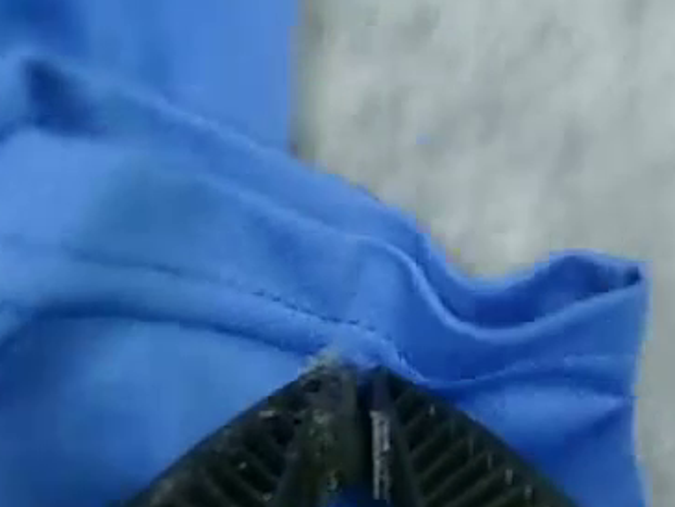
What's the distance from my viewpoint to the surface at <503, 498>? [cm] 10.0
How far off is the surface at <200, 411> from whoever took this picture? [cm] 13.1
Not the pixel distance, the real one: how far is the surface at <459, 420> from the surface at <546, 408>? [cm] 1.8
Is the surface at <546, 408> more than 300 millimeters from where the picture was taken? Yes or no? No.
